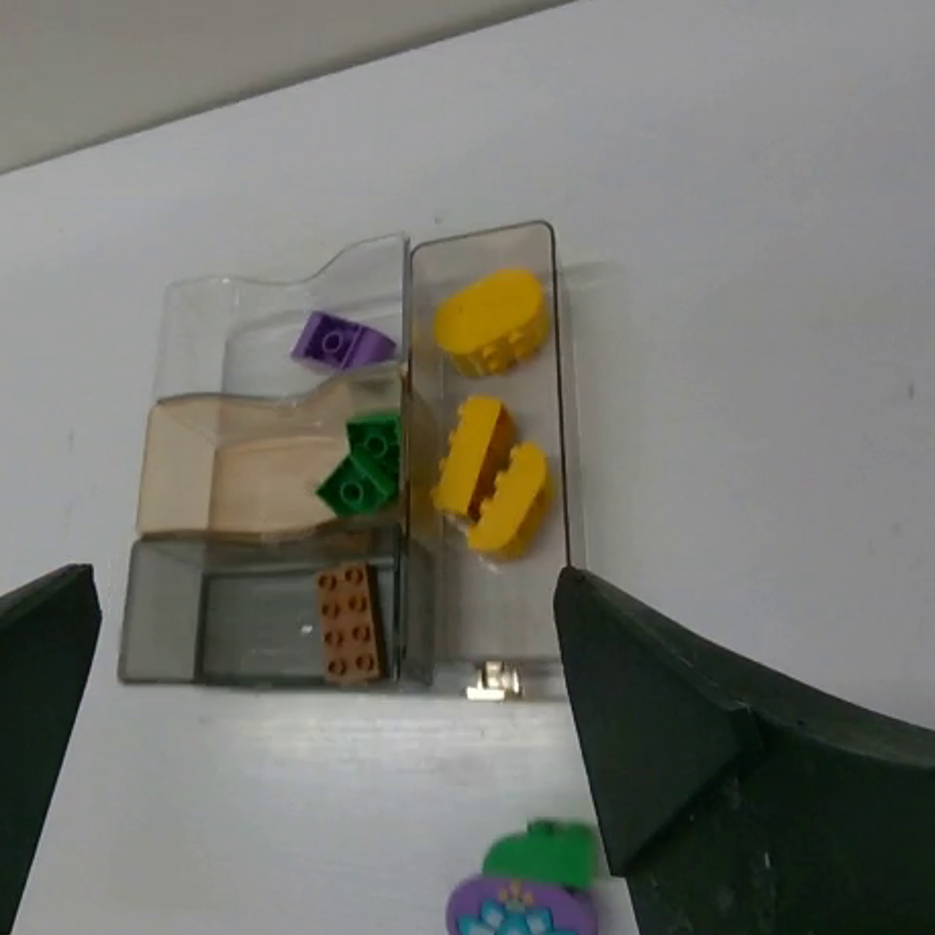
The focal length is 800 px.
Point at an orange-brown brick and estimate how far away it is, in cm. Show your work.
Position in the image: (348, 627)
Endpoints: (342, 564), (355, 682)
Size in pixels = sqrt((355 - 342)^2 + (682 - 564)^2) = 119 px
Real size ≈ 6.4 cm
Depth = focal length * real size / size in pixels = 800 * 6.4 / 119 = 43.0 cm
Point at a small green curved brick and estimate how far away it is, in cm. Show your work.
Position in the image: (552, 852)
Endpoints: (538, 880), (546, 822)
Size in pixels = sqrt((546 - 538)^2 + (880 - 822)^2) = 59 px
Real size ≈ 2.5 cm
Depth = focal length * real size / size in pixels = 800 * 2.5 / 59 = 33.9 cm
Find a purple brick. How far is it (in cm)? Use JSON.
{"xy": [339, 346], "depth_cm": 47.6}
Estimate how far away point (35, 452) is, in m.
0.588
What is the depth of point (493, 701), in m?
0.407
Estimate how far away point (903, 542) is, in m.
0.357
